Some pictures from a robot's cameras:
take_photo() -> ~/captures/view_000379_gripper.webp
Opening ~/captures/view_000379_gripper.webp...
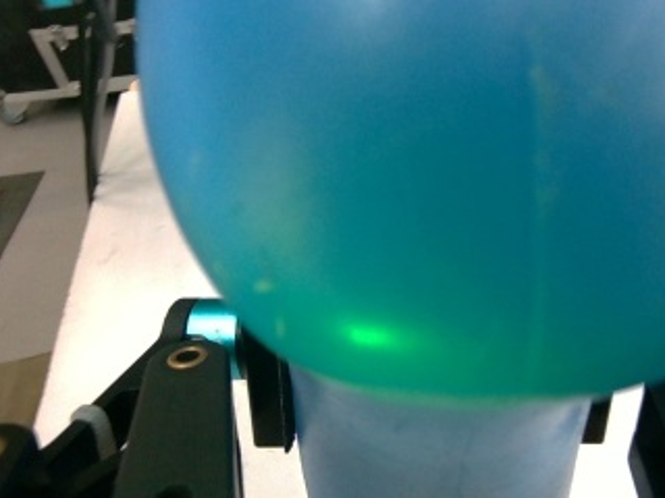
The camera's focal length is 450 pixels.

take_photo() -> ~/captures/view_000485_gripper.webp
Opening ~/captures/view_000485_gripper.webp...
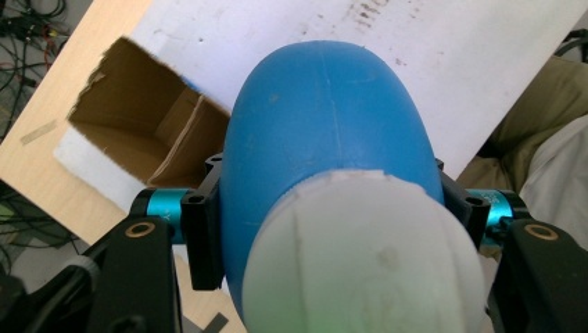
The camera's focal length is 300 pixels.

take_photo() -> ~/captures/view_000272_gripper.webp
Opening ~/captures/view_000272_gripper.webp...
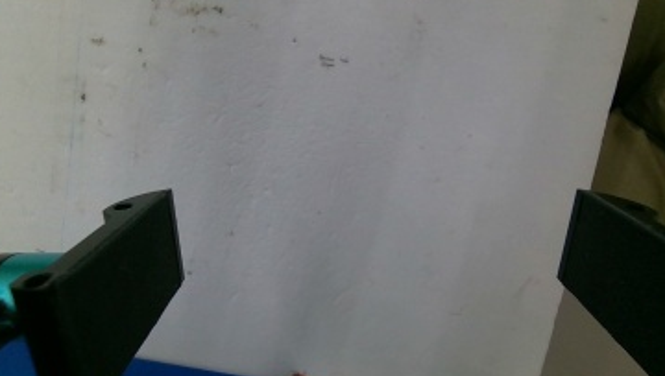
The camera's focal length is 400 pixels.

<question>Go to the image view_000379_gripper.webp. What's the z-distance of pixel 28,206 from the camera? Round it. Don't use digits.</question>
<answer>one hundred fifty-nine centimetres</answer>
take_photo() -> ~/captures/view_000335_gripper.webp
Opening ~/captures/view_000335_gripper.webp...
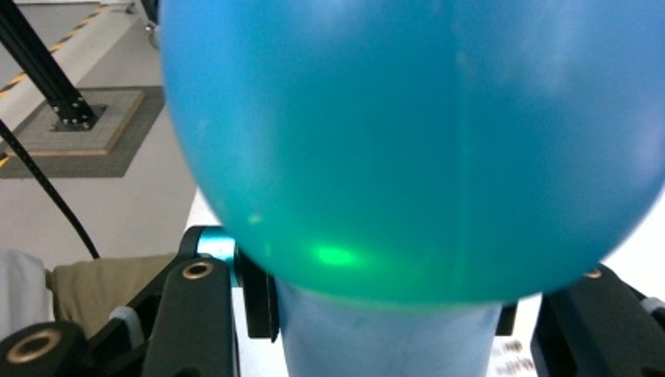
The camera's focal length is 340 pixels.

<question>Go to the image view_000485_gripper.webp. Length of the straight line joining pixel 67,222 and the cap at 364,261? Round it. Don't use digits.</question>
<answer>fifty-eight centimetres</answer>
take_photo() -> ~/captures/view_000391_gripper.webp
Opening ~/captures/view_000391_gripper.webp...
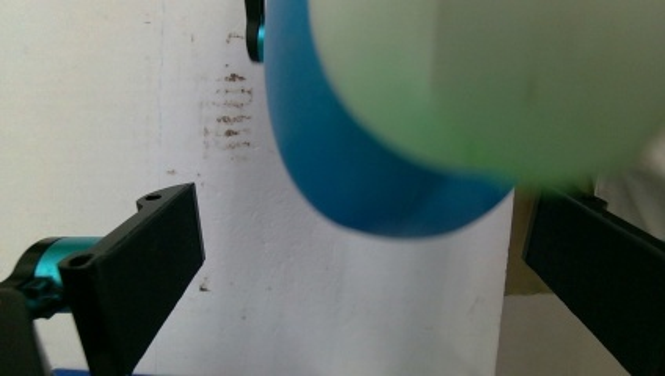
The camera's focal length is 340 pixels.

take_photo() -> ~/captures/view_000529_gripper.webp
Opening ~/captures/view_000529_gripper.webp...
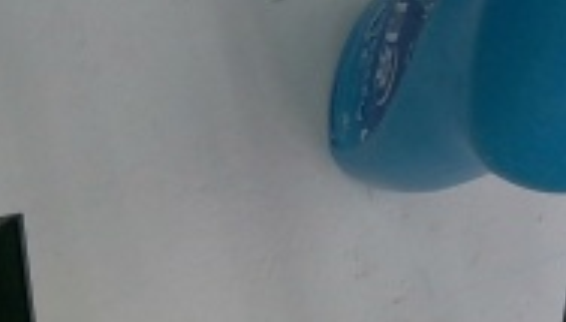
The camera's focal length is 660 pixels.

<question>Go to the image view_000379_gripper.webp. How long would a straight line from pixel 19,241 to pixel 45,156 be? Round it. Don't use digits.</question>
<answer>fifty-two centimetres</answer>
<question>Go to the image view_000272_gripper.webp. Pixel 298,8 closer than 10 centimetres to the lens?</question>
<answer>nope</answer>
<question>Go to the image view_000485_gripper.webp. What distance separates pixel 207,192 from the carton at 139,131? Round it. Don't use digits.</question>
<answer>thirty-six centimetres</answer>
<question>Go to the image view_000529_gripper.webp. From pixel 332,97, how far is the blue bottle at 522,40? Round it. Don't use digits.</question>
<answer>fifteen centimetres</answer>
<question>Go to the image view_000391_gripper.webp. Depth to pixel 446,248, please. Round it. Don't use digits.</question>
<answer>twenty-nine centimetres</answer>
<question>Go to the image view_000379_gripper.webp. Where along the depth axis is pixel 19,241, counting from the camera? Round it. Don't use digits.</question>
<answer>one hundred forty-six centimetres</answer>
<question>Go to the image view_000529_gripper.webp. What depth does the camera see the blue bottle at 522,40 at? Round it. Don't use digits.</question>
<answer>fourteen centimetres</answer>
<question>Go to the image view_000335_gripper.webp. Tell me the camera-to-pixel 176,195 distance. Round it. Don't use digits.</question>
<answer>one hundred twenty-three centimetres</answer>
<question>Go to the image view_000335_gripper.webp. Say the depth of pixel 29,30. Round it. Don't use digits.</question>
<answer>one hundred twenty-seven centimetres</answer>
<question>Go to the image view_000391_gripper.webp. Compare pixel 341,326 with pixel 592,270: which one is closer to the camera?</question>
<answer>pixel 592,270</answer>
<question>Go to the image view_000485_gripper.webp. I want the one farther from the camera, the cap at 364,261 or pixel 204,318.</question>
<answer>pixel 204,318</answer>
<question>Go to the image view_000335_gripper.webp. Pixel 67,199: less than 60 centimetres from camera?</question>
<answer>nope</answer>
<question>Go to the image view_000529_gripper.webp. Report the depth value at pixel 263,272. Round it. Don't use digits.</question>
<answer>twenty-nine centimetres</answer>
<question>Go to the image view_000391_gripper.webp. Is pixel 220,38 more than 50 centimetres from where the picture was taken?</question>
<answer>nope</answer>
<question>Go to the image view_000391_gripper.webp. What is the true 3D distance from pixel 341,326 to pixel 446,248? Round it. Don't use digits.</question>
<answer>eleven centimetres</answer>
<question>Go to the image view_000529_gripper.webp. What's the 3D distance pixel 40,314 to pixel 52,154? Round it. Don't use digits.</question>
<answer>seven centimetres</answer>
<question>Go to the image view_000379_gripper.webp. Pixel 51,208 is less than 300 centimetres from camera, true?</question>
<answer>yep</answer>
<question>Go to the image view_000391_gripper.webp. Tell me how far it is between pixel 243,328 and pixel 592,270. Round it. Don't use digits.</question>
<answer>twenty-eight centimetres</answer>
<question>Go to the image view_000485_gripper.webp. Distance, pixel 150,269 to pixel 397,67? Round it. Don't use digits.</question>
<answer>forty-two centimetres</answer>
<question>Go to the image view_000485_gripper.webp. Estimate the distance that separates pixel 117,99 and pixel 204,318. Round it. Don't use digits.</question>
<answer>thirty-four centimetres</answer>
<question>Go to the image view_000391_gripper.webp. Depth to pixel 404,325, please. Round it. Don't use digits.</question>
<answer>twenty-nine centimetres</answer>
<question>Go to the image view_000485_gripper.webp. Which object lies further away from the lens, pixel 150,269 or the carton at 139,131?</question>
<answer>the carton at 139,131</answer>
